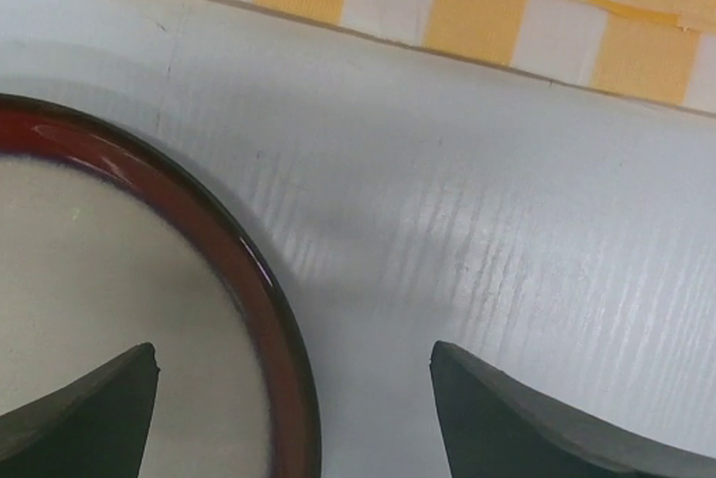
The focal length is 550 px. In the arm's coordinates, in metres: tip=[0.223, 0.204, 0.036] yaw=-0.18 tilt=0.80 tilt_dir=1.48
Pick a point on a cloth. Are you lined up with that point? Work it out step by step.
Cloth: at (628, 21)
Going straight down, the gripper lands at: (295, 353)
Gap right in the picture ≈ 0.093 m
Gap up in the picture ≈ 0.093 m
Picture right, in the arm's axes = (cos(yaw), sin(yaw)) = (cos(-0.18), sin(-0.18)) = (0.984, -0.179)
Picture up, in the arm's axes = (-sin(yaw), cos(yaw)) = (0.179, 0.984)
Move = gap right * picture right + gap up * picture up = 0.093 * (0.984, -0.179) + 0.093 * (0.179, 0.984) = (0.108, 0.075) m
Goal = tip + move = (0.223, 0.204) + (0.108, 0.075) = (0.331, 0.279) m
Length of the move = sqrt(0.108^2 + 0.075^2) = 0.131 m
Lined up (within 0.02 m)? 0.131 >= 0.02, so no
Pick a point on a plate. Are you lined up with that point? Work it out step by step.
Plate: at (25, 242)
Going straight down, the gripper lands at: (295, 353)
Gap right in the picture ≈ -0.085 m
Gap up in the picture ≈ 0.032 m
Picture right, in the arm's axes = (cos(yaw), sin(yaw)) = (cos(-0.18), sin(-0.18)) = (0.984, -0.179)
Picture up, in the arm's axes = (-sin(yaw), cos(yaw)) = (0.179, 0.984)
Move = gap right * picture right + gap up * picture up = -0.085 * (0.984, -0.179) + 0.032 * (0.179, 0.984) = (-0.078, 0.047) m
Goal = tip + move = (0.223, 0.204) + (-0.078, 0.047) = (0.145, 0.251) m
Length of the move = sqrt((-0.078)^2 + 0.047^2) = 0.091 m
Lined up (within 0.02 m)? 0.091 >= 0.02, so no
